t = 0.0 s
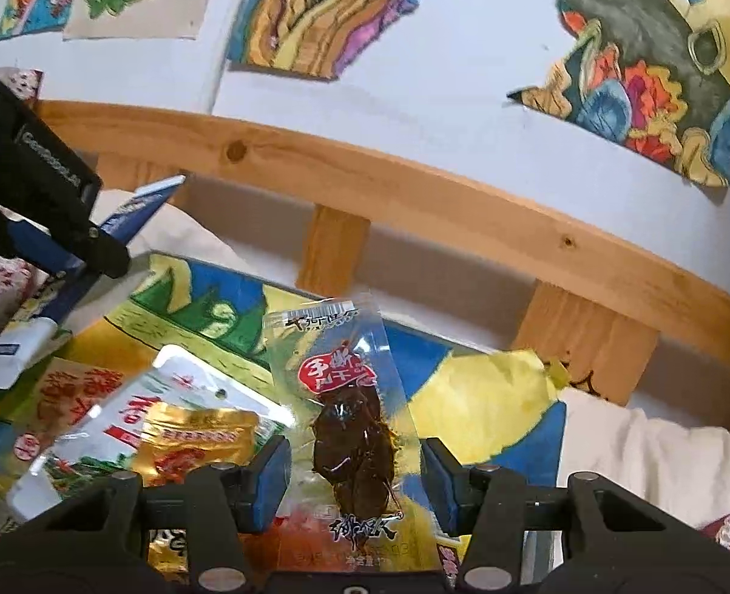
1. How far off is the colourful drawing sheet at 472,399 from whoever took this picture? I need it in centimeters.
29.8 cm.
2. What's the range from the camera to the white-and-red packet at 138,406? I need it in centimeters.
22.7 cm.
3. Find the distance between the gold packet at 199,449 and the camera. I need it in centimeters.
20.4 cm.
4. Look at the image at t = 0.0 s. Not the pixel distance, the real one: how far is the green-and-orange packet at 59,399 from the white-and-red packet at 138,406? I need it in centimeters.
4.8 cm.
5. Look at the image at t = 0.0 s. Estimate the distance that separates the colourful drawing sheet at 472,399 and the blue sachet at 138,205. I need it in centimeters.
25.2 cm.
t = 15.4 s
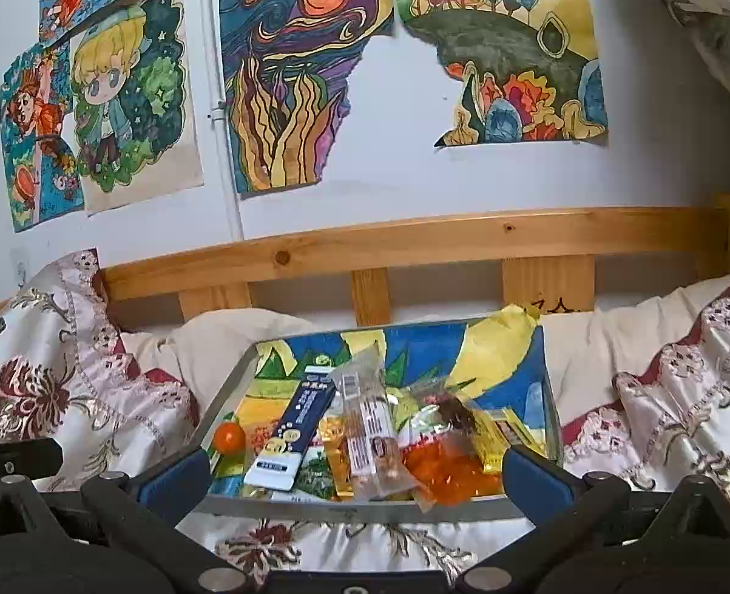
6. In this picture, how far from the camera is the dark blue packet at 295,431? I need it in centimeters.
40.4 cm.
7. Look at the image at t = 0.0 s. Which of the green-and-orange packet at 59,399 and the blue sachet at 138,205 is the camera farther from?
The blue sachet.
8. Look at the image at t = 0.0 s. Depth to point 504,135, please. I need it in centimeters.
38.0 cm.
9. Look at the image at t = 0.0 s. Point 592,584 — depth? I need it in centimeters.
4.7 cm.
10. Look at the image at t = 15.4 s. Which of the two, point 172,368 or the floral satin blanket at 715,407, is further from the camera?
Point 172,368.
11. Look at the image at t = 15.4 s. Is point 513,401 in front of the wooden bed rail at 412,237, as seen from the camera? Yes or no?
Yes.
